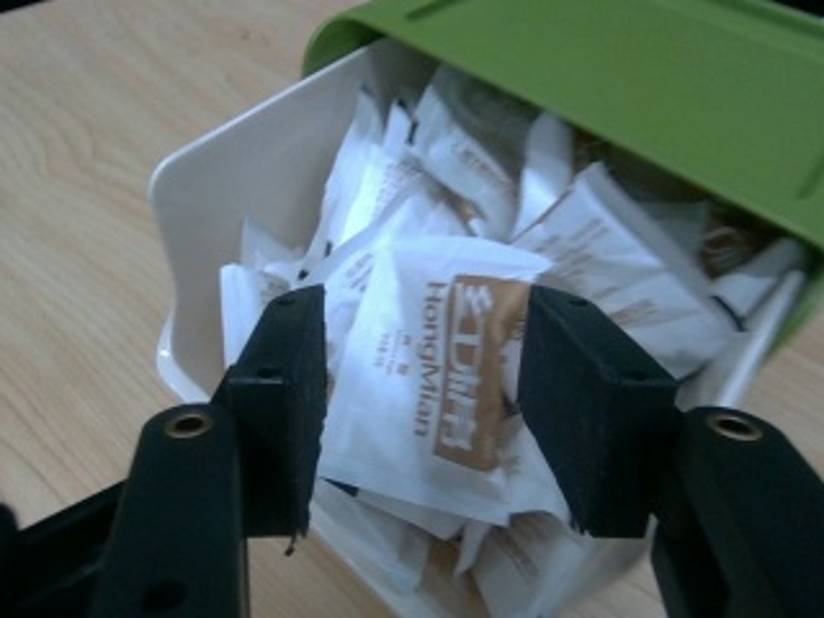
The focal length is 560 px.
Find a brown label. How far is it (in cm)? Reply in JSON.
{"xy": [485, 302], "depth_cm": 12.9}
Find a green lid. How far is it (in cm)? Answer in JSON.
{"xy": [758, 99], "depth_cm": 15.4}
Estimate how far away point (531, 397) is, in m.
0.095
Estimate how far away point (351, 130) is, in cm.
17.5
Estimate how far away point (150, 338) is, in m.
0.241
